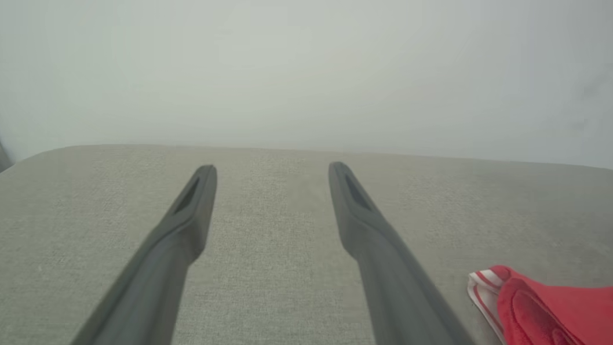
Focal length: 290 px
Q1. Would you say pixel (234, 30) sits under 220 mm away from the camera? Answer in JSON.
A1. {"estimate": false}

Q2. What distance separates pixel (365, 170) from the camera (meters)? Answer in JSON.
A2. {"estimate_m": 0.429}

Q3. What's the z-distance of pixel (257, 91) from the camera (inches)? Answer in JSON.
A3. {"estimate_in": 23.3}

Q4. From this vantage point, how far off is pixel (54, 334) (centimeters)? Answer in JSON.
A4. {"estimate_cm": 19.4}

